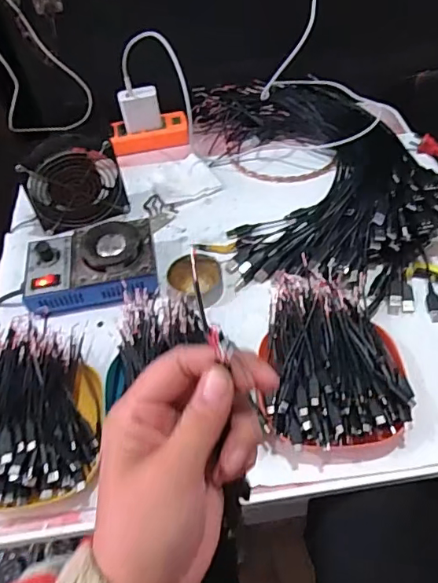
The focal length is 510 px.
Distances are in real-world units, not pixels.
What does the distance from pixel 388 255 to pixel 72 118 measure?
0.489 metres

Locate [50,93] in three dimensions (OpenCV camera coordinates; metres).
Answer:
(-0.242, -0.286, 0.731)

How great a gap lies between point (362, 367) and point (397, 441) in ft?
0.254

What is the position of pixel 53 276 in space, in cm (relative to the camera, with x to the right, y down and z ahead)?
(-18.7, -1.7, 58.2)

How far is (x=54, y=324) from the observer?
546 mm

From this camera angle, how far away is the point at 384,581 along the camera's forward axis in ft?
1.592

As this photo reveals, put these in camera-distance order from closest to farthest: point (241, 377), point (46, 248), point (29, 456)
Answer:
point (241, 377) → point (29, 456) → point (46, 248)

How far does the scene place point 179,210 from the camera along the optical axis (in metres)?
0.690

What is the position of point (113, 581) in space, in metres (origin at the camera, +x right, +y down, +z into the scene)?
(-0.047, 0.128, 0.231)

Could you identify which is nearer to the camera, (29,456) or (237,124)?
(29,456)

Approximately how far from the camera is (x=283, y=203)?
683mm

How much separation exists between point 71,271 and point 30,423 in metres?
0.197

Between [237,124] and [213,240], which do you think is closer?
[213,240]

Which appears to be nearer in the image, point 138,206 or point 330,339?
point 330,339

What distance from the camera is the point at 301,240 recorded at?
616 mm

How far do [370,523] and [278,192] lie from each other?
1.372 ft

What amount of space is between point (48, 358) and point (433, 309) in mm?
407

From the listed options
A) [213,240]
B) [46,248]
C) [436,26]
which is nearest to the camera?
[46,248]

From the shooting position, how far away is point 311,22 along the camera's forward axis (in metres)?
0.611

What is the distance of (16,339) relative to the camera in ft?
1.700

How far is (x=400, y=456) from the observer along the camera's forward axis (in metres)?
0.462

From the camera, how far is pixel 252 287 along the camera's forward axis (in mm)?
597

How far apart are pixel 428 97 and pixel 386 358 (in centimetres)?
54.4
